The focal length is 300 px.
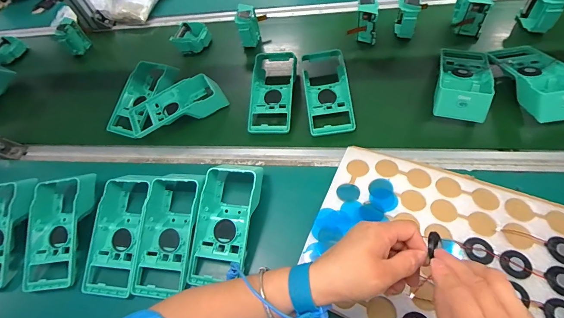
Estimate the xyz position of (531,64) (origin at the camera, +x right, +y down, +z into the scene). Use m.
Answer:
(0.440, -0.167, 0.538)

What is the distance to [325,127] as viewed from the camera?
0.55 metres

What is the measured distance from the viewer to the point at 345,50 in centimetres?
66.9

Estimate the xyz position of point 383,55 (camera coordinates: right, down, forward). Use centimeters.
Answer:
(21.8, -22.4, 65.7)

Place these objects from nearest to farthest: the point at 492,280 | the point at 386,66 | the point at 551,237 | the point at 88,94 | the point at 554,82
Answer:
the point at 492,280
the point at 551,237
the point at 554,82
the point at 386,66
the point at 88,94

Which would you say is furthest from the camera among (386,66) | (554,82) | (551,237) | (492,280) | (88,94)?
(88,94)

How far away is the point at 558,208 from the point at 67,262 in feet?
2.40

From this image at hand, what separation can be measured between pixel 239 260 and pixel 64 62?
0.78 m

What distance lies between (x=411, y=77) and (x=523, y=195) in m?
0.29

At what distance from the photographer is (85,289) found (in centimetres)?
46.0

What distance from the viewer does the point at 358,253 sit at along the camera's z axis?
272 millimetres

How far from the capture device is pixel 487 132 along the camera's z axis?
19.64 inches

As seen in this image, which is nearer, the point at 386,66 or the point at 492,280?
the point at 492,280

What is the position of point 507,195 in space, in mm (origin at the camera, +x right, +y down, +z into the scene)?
(312, 50, 422)

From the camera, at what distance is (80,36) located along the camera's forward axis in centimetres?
81.4

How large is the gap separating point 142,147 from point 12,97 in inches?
18.90

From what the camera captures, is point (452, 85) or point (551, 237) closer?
point (551, 237)

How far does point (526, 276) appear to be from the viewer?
0.36 m

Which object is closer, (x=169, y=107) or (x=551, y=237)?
(x=551, y=237)

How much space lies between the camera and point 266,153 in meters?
0.55

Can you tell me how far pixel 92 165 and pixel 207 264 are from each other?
34.5cm

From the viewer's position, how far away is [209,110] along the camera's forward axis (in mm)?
611

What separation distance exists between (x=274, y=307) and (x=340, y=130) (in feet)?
1.11
